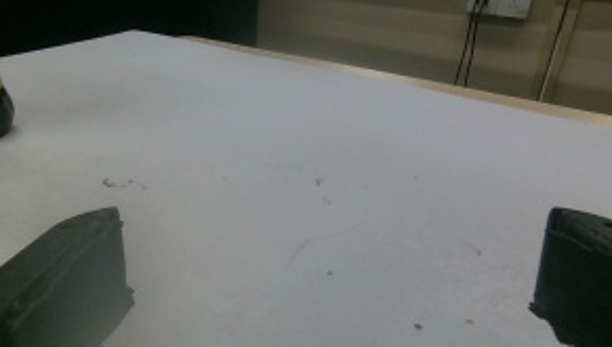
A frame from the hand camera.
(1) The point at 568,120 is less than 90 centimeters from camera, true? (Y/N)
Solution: Y
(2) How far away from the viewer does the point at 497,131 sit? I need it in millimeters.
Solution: about 370 millimeters
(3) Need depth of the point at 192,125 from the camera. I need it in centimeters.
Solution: about 36.3 centimeters
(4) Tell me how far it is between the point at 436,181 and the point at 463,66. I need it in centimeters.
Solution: about 128.6 centimeters
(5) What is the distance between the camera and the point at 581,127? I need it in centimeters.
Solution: about 38.5 centimeters
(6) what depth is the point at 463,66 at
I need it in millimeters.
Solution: about 1464 millimeters
